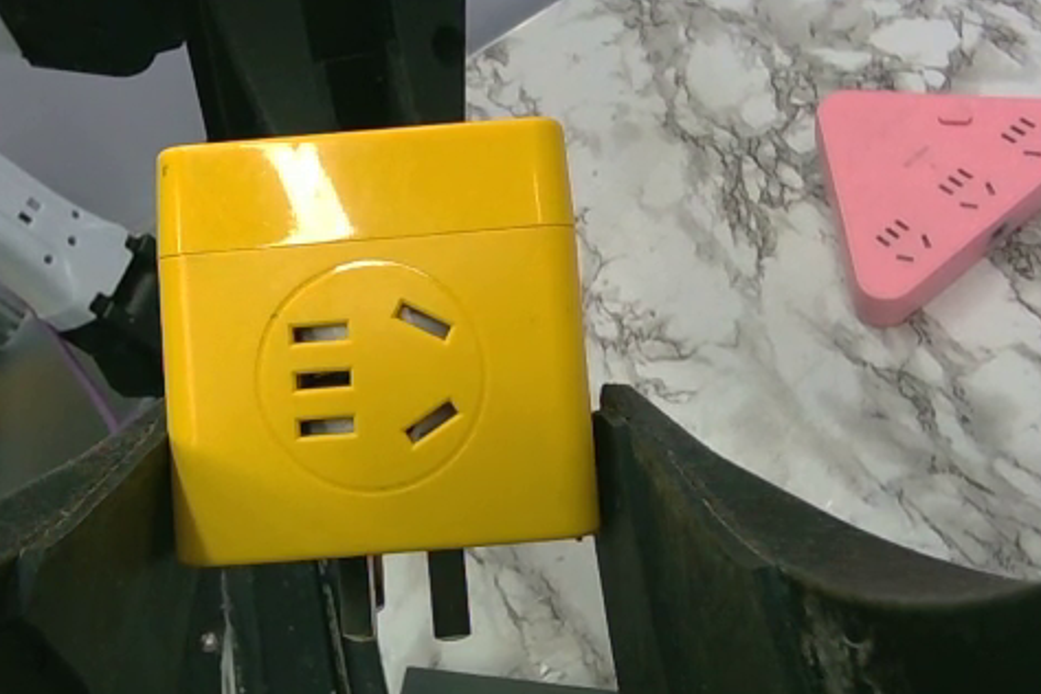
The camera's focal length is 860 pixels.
the yellow cube socket at <376, 372>, width
(in inches)
Answer:
2.2 inches
Give the 3D distance separating the pink triangular power strip at <936, 174> and the yellow cube socket at <376, 372>. (in inches)
Answer:
16.7 inches
How far back from the lens is the pink triangular power strip at <936, 174>? (in inches)
Answer:
17.3 inches
